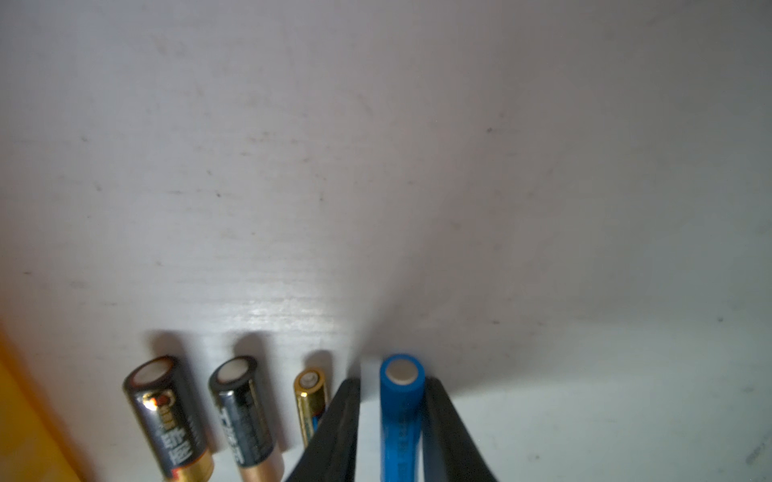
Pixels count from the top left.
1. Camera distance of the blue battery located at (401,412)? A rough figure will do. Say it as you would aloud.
three inches
